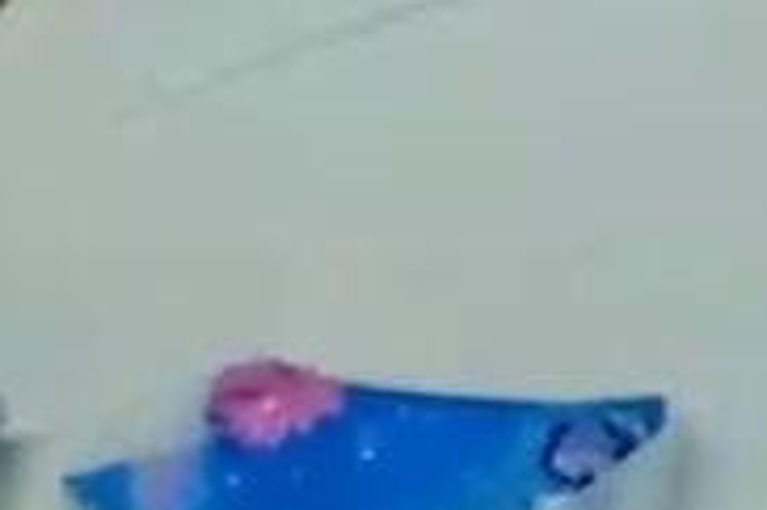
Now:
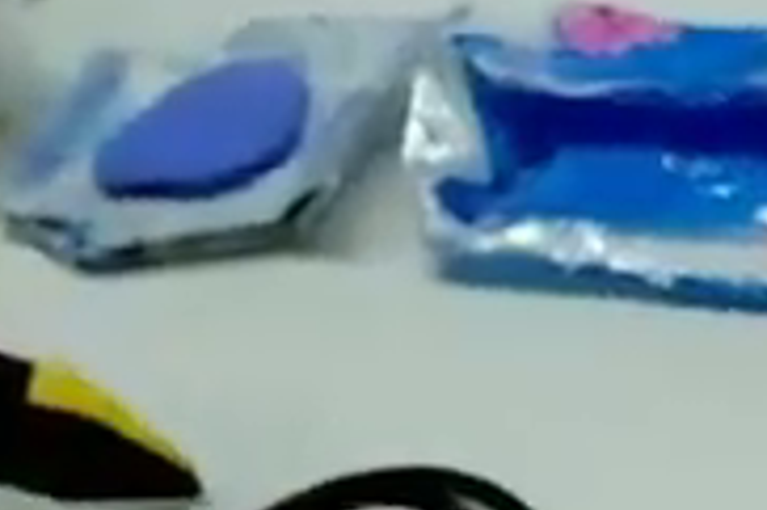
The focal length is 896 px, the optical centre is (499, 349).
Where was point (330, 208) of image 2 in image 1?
out of view
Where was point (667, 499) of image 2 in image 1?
out of view
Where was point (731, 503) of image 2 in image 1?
out of view
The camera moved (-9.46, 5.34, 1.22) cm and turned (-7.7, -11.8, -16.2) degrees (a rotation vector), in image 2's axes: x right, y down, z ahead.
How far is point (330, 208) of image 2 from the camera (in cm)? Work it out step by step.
Match in image 1: out of view, so can't triangulate
Depth by eye ≈ 26.7 cm
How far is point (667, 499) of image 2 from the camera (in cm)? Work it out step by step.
Match in image 1: out of view, so can't triangulate
Depth by eye ≈ 16.3 cm
